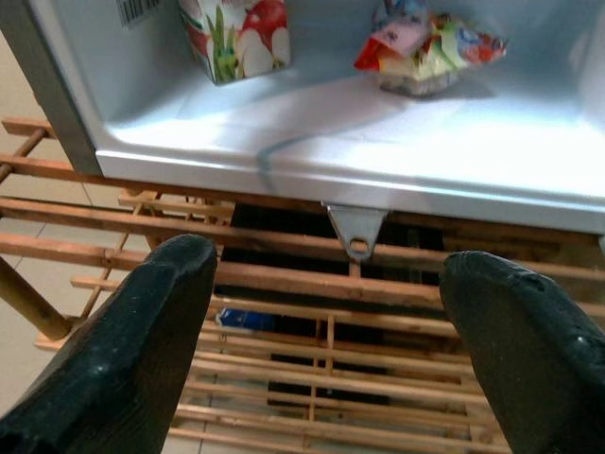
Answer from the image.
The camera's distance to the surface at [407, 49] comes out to 27.6 centimetres.
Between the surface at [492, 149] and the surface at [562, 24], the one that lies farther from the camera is the surface at [562, 24].
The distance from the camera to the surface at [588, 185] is 24.4 centimetres.
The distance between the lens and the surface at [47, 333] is 39.5 centimetres.
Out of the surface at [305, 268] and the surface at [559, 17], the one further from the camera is the surface at [559, 17].
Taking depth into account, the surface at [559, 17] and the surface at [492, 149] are 17.5 centimetres apart.
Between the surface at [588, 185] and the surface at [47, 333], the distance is 49.4 centimetres.
